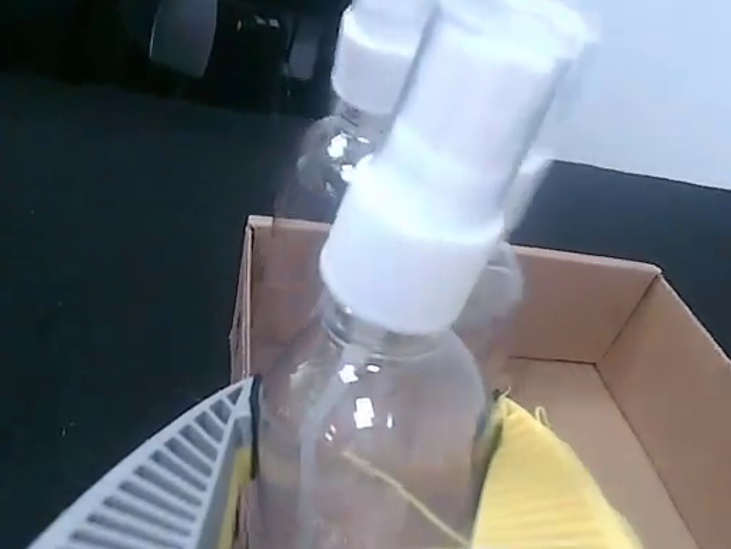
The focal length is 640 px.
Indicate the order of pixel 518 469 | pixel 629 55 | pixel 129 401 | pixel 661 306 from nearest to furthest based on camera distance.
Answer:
pixel 518 469 → pixel 129 401 → pixel 661 306 → pixel 629 55

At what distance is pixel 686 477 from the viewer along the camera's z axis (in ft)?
0.752

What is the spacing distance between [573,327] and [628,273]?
0.031 metres

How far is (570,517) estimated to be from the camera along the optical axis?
0.092 m

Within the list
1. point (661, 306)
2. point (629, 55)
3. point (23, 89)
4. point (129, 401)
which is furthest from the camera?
point (629, 55)

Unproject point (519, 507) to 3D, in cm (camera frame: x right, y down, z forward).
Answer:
(2.2, 3.4, 9.5)

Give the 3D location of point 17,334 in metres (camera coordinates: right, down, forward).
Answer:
(-0.117, 0.020, 0.212)

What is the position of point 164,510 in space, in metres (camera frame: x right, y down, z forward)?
(-0.028, 0.033, 0.089)

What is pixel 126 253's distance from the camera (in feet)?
0.836

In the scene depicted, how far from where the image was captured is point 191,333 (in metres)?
0.234

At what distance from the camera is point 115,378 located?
210 mm

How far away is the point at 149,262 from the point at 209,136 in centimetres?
10.8

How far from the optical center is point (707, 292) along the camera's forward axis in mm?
361

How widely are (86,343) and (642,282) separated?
204 mm

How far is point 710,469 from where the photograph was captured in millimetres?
220

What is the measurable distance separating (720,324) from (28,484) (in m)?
0.323

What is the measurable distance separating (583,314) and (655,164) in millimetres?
597

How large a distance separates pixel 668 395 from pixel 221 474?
0.194 meters

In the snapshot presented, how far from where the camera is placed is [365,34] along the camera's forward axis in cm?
12.6

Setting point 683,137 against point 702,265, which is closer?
point 702,265

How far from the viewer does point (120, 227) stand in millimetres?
265

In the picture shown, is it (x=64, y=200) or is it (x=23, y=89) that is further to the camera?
(x=23, y=89)

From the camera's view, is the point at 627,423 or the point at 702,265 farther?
the point at 702,265
